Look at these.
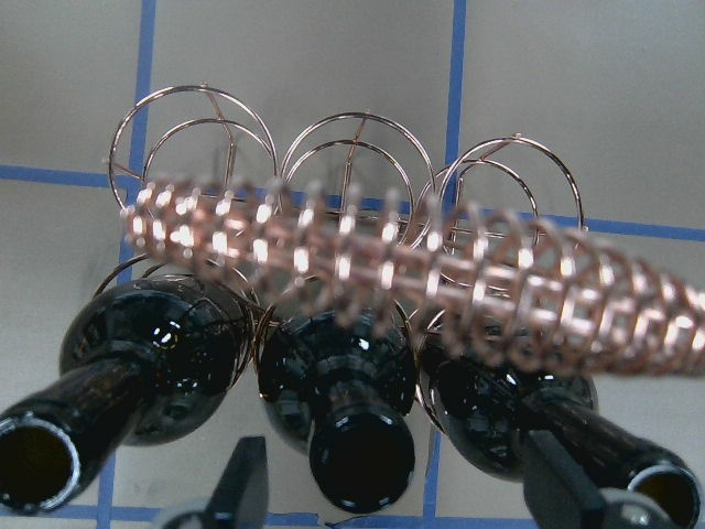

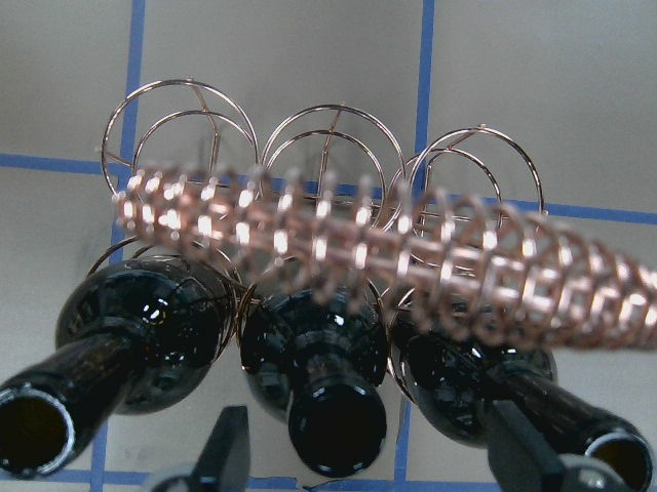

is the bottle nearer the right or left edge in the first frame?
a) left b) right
a
